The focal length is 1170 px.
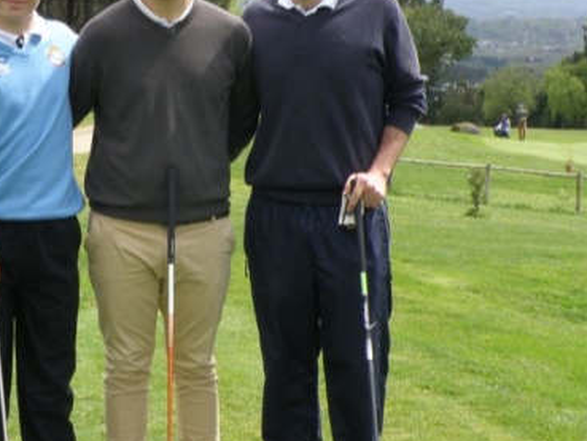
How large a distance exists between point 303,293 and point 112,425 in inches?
35.2

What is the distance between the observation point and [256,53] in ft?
14.6

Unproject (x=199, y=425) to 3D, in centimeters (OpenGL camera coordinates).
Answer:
(-37, -80, -456)

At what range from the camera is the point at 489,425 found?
5976 millimetres

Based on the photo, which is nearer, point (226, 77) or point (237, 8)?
point (226, 77)

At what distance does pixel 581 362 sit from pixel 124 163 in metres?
4.63

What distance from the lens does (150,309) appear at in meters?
4.48

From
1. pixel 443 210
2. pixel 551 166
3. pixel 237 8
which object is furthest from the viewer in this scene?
pixel 237 8

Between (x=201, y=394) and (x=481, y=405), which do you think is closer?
(x=201, y=394)

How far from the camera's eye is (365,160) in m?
4.49

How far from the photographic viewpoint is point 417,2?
78.9 metres

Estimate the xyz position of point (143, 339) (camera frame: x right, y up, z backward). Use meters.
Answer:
(-0.57, -0.46, -4.49)

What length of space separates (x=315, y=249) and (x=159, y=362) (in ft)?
8.62

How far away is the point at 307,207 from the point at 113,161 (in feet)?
2.47

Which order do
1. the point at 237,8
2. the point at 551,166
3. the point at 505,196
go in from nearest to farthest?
the point at 505,196 < the point at 551,166 < the point at 237,8

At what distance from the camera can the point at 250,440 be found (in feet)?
17.9

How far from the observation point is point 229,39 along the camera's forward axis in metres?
4.36

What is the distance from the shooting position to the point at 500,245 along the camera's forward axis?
15124 millimetres

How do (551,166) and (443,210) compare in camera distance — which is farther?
(551,166)

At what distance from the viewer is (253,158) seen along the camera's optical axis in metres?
4.57

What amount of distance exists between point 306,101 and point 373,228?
0.55 meters

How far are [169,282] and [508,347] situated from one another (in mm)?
4451

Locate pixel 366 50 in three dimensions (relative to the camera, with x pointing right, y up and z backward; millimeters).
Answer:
(272, 635, -4397)
